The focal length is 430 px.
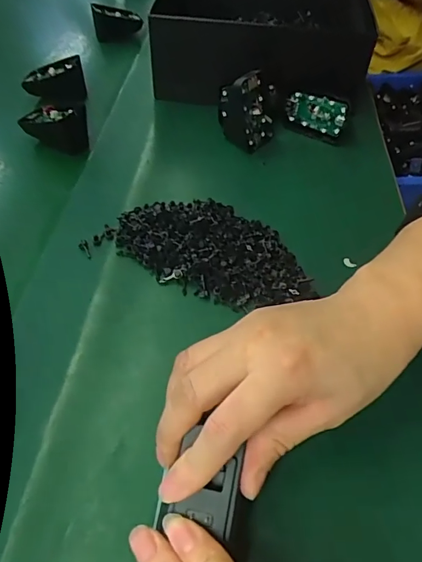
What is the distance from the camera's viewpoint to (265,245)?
1.130 ft

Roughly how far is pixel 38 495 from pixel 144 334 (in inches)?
4.39

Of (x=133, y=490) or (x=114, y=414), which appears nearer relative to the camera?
(x=133, y=490)

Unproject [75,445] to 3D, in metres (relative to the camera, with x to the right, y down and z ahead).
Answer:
(-0.075, 0.091, 0.241)

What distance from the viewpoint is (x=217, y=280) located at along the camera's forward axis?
12.51 inches

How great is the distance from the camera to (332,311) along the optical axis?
0.724 ft

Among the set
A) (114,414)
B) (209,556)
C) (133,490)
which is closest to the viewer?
(209,556)

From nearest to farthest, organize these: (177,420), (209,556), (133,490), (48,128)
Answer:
(209,556), (177,420), (133,490), (48,128)

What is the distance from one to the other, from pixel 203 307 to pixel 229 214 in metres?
0.096

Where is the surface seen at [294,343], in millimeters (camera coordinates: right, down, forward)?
(38, 29, 198)

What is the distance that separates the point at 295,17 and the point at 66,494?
1.909 feet

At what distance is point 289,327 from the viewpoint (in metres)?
0.209

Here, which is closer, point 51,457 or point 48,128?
point 51,457

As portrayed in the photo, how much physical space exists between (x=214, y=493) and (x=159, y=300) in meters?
0.147

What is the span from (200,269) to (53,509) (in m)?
0.176

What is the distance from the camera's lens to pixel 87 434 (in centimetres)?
24.7

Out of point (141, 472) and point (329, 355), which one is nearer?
point (329, 355)

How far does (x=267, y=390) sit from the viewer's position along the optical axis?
0.188 m

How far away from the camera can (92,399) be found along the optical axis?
26.1cm

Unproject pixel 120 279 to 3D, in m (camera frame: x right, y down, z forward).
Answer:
(-0.067, -0.001, 0.323)

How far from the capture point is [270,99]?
44.5 cm

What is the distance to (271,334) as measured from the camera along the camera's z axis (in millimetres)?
205

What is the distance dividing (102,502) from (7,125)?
56.93 inches
